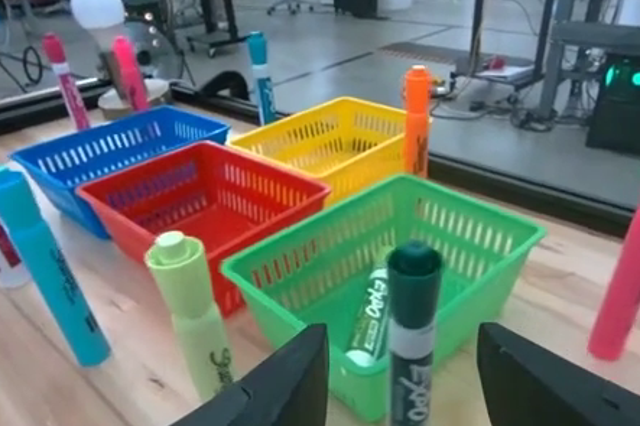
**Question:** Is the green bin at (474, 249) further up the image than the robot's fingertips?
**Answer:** Yes

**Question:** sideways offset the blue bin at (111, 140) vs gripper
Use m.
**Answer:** 0.248 m left

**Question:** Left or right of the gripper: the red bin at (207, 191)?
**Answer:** Left

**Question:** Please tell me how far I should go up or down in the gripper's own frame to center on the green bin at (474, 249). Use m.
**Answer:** 0.046 m down

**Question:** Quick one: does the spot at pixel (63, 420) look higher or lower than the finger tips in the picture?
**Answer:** Lower

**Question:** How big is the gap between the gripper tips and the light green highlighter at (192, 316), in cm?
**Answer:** 8.7 cm

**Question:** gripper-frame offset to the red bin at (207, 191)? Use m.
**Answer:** 0.142 m left, 0.033 m down, 0.304 m forward

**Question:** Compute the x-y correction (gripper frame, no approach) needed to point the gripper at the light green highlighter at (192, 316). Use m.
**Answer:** 0.068 m left, 0.021 m down

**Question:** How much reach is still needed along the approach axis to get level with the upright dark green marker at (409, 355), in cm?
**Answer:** 4.4 cm

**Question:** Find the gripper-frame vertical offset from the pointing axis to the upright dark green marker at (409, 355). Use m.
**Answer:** 0.033 m down

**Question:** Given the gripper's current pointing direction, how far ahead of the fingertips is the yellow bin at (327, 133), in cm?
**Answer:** 38.7 cm

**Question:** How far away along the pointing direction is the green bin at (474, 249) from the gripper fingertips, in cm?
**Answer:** 19.1 cm

